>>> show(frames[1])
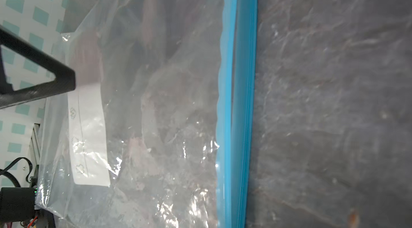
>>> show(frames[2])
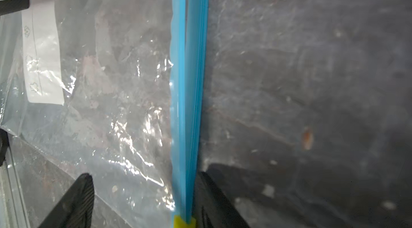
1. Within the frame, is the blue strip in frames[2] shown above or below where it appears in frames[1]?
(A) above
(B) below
(A) above
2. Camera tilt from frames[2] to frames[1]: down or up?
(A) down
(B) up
(B) up
